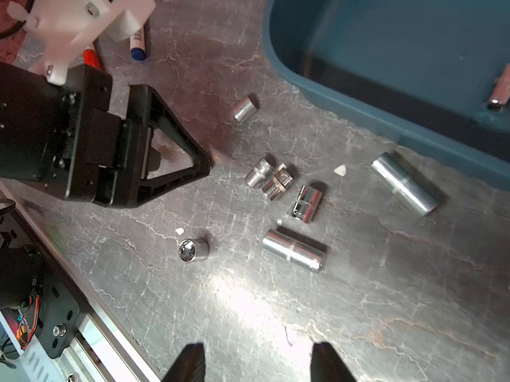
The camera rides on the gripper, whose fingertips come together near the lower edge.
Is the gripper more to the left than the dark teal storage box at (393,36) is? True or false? true
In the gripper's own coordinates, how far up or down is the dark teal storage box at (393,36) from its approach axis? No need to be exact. up by 0.10 m
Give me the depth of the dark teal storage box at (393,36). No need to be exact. about 0.22 m
